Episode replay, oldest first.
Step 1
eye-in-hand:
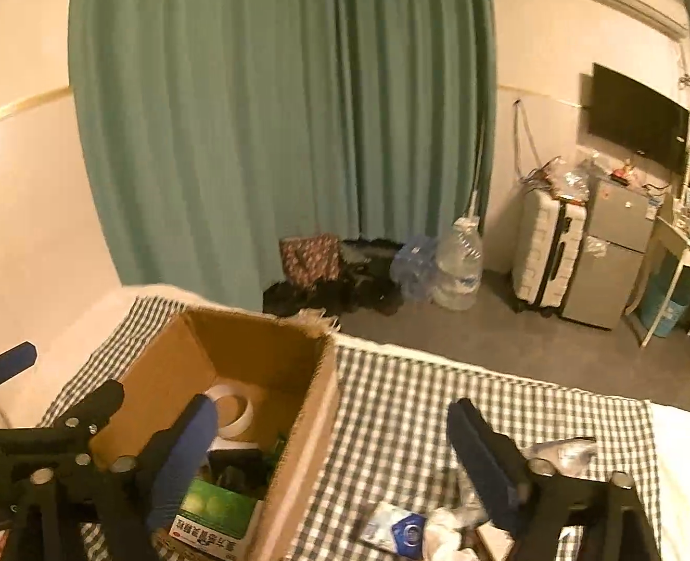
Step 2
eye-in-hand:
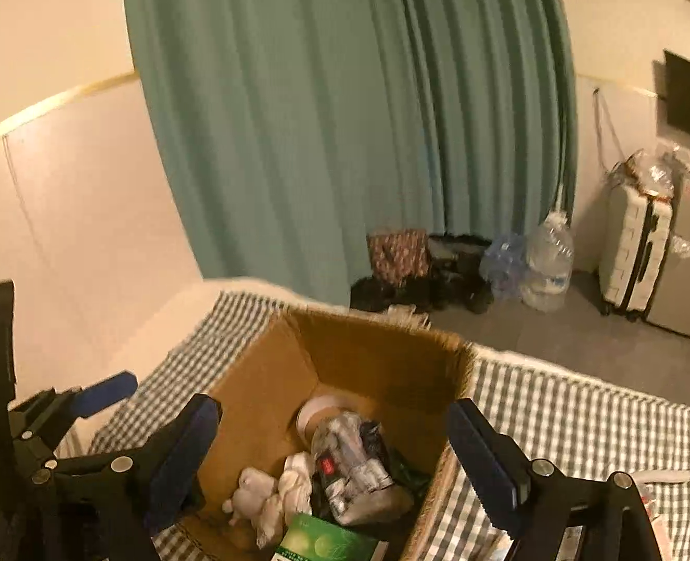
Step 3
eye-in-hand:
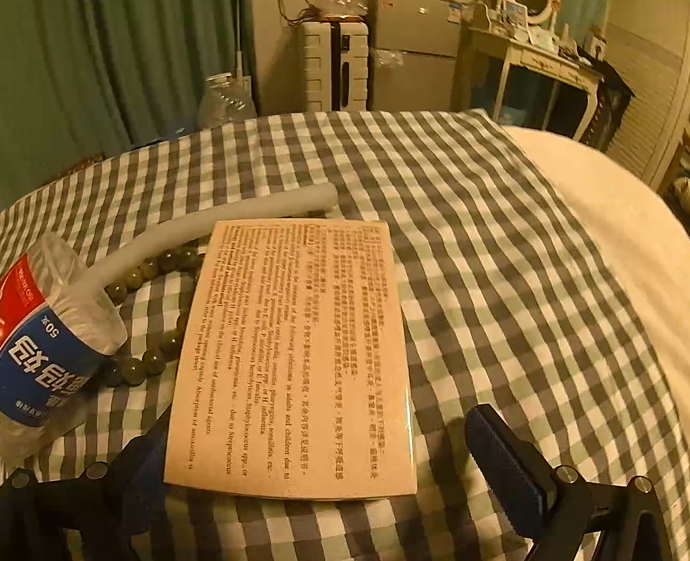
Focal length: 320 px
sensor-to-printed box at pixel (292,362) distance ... 10.2 cm
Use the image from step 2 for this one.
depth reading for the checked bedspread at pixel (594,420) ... 29.8 cm
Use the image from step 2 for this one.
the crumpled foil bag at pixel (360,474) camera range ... 25.8 cm
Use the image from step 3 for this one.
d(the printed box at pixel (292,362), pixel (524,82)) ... 212.6 cm
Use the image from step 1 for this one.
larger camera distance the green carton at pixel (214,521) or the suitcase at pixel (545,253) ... the suitcase
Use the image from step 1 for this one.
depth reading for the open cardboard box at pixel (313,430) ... 29.1 cm
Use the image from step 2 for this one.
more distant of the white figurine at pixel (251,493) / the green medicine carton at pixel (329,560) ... the white figurine
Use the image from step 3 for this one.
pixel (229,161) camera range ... 21.4 cm
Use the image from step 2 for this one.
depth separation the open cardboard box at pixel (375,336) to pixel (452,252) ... 152.7 cm
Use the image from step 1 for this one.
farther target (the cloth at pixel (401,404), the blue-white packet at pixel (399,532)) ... the cloth
